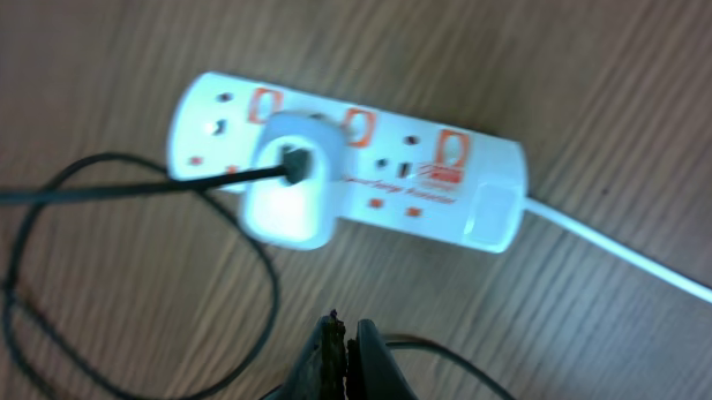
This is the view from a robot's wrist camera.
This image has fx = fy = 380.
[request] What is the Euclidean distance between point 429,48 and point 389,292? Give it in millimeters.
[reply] approximately 159 mm
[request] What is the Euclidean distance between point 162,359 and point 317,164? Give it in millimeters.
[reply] approximately 206 mm
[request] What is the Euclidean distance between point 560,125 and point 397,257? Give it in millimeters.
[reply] approximately 132 mm
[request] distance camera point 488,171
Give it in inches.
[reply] approximately 8.4 in
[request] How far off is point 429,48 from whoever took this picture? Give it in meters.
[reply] approximately 0.228 m
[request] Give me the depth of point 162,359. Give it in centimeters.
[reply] approximately 27.4 cm
